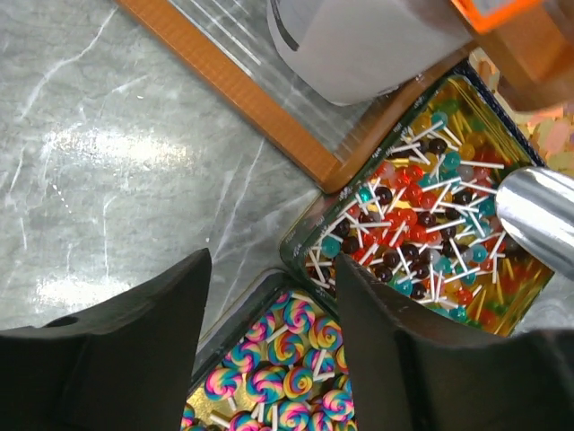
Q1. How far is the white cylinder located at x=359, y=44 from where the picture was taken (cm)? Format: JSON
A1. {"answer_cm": 16.6}

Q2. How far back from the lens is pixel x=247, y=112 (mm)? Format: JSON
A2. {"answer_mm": 223}

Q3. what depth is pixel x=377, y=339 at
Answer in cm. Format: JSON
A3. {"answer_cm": 8.4}

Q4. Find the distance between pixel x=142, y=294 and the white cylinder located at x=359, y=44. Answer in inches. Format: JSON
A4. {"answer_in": 5.7}

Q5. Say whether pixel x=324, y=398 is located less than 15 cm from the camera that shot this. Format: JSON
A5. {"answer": false}

